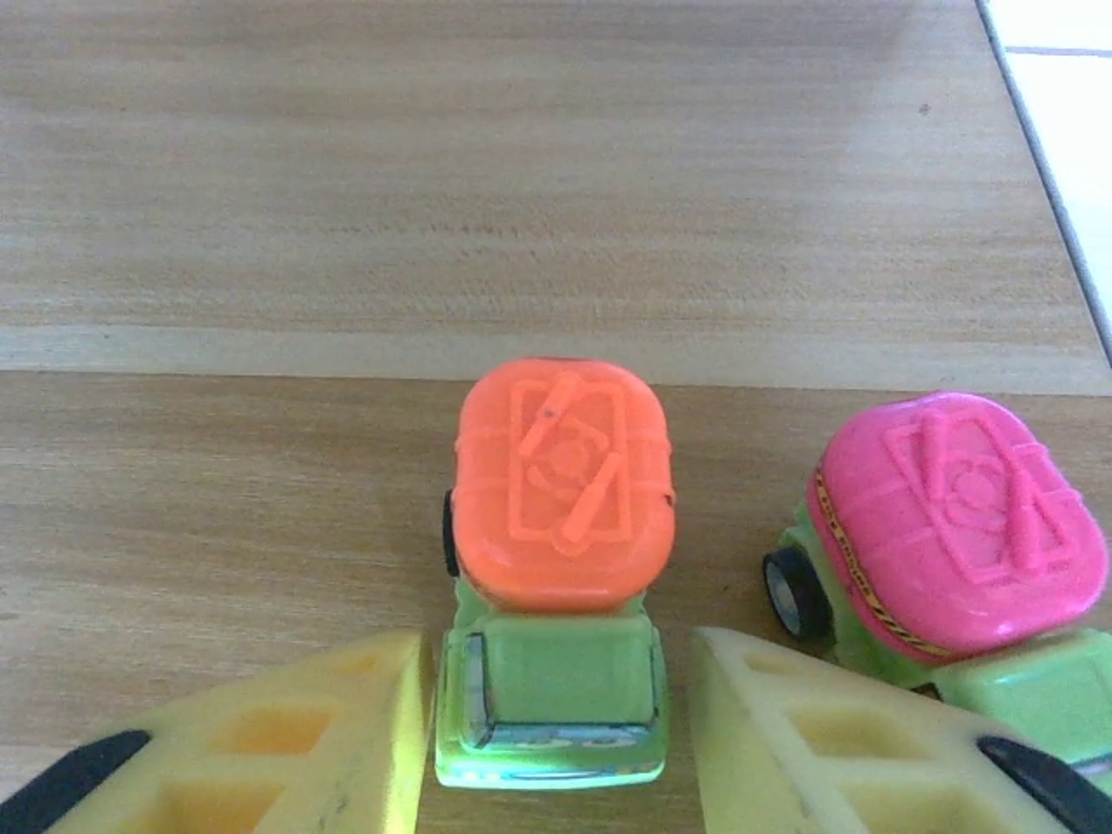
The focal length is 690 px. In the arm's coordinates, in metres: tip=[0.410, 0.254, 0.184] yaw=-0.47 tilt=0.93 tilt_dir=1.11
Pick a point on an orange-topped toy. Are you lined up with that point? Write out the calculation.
Orange-topped toy: at (560, 487)
Where the gripper would land, going straight down: (562, 661)
Gap right in the image ≈ 0.000 m
Gap up in the image ≈ 0.015 m
Image right, in the arm's axes = (cos(yaw), sin(yaw)) = (cos(-0.47), sin(-0.47)) = (0.892, -0.453)
Image up, in the arm's axes = (-sin(yaw), cos(yaw)) = (0.453, 0.892)
Move = gap right * image right + gap up * image up = 0.000 * (0.892, -0.453) + 0.015 * (0.453, 0.892) = (0.007, 0.013) m
Goal = tip + move = (0.410, 0.254) + (0.007, 0.013) = (0.417, 0.267) m
Distance to move = sqrt(0.007^2 + 0.013^2) = 0.015 m
Lined up (within 0.02 m)? 0.015 < 0.02, so yes
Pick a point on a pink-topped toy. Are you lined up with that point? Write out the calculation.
Pink-topped toy: at (965, 513)
Where the gripper would land, going straight down: (562, 661)
Gap right in the image ≈ 0.046 m
Gap up in the image ≈ 0.012 m
Image right, in the arm's axes = (cos(yaw), sin(yaw)) = (cos(-0.47), sin(-0.47)) = (0.892, -0.453)
Image up, in the arm's axes = (-sin(yaw), cos(yaw)) = (0.453, 0.892)
Move = gap right * image right + gap up * image up = 0.046 * (0.892, -0.453) + 0.012 * (0.453, 0.892) = (0.046, -0.010) m
Goal = tip + move = (0.410, 0.254) + (0.046, -0.010) = (0.456, 0.244) m
Distance to move = sqrt(0.046^2 + (-0.010)^2) = 0.047 m
Lined up (within 0.02 m)? 0.047 >= 0.02, so no
